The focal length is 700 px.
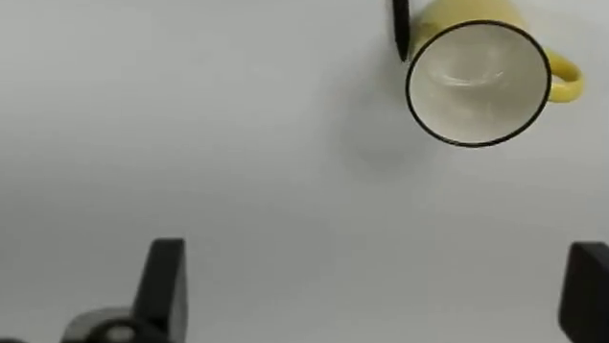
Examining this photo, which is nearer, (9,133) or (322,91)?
(322,91)

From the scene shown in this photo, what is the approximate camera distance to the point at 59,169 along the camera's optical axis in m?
0.694

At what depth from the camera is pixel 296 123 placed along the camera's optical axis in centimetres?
64.0

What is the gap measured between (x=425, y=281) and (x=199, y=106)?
0.961ft

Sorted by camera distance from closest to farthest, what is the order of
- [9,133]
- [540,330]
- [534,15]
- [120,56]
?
[534,15] → [120,56] → [9,133] → [540,330]

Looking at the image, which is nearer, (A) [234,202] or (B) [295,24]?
(B) [295,24]

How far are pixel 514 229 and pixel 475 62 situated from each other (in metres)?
0.187

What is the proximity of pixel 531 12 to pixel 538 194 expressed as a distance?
0.575 ft

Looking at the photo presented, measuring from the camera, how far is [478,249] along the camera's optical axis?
0.699 meters

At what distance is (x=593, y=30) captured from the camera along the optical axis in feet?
1.867

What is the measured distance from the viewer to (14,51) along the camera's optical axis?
0.625m

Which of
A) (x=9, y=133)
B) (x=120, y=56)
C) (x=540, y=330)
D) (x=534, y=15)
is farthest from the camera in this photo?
(x=540, y=330)

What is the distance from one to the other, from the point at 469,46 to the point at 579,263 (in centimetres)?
43.2

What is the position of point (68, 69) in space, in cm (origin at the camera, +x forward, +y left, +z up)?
(63.1, 21.7, 9.3)

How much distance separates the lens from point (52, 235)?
0.746 m

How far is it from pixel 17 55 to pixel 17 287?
0.306m

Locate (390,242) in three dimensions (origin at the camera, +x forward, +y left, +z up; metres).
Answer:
(0.705, -0.084, -0.070)

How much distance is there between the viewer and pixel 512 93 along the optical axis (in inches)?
21.48

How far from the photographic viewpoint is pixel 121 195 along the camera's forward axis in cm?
70.6

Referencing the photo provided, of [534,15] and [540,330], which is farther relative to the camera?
[540,330]

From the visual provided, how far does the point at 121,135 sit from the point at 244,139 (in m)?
0.120

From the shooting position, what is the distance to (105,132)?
2.179ft

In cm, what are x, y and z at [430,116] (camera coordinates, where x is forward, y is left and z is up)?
(54.2, -9.4, 4.1)
